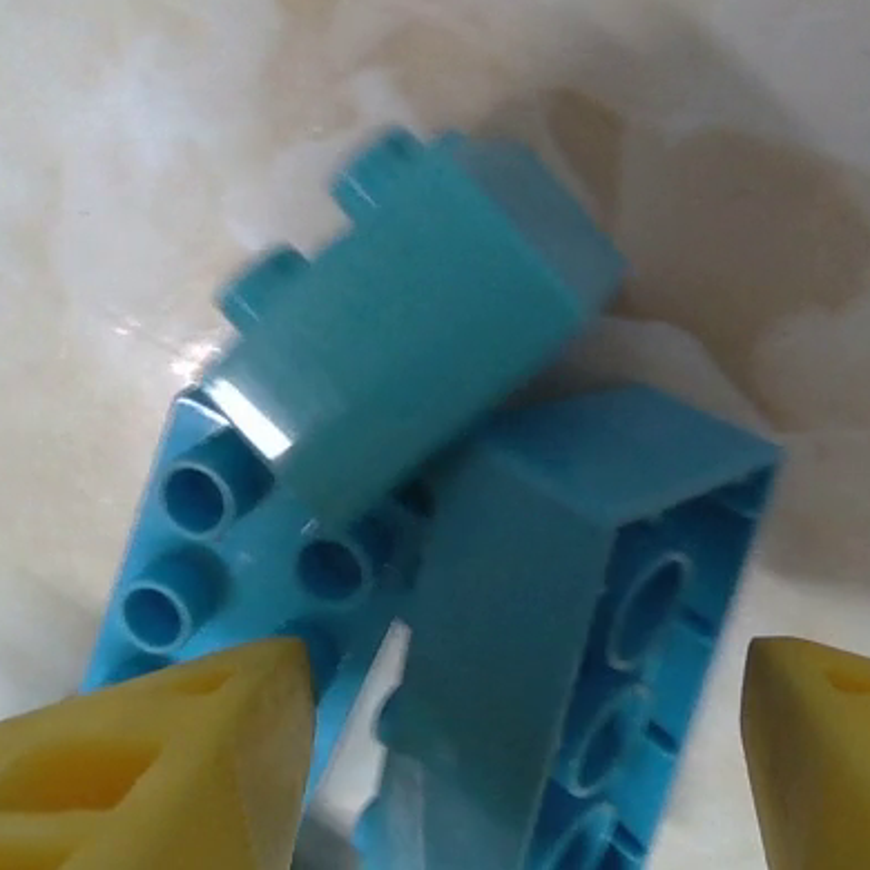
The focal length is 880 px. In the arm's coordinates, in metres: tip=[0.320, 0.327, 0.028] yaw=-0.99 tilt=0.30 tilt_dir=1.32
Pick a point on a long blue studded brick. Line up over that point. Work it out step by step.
Long blue studded brick: at (596, 518)
Going straight down, the gripper lands at: (530, 680)
Offset right in the image ≈ 0.009 m
Offset up in the image ≈ 0.026 m
Image right, in the arm's axes = (cos(yaw), sin(yaw)) = (cos(-0.99), sin(-0.99)) = (0.549, -0.836)
Image up, in the arm's axes = (-sin(yaw), cos(yaw)) = (0.836, 0.549)
Move = offset right × image right + offset up × image up = 0.009 × (0.549, -0.836) + 0.026 × (0.836, 0.549) = (0.027, 0.007) m
Goal = tip + move = (0.320, 0.327) + (0.027, 0.007) = (0.347, 0.334) m
Distance to move = √(0.027² + 0.007²) = 0.028 m
Lined up to begin with (within 0.02 m)? 0.028 ≥ 0.02, so no
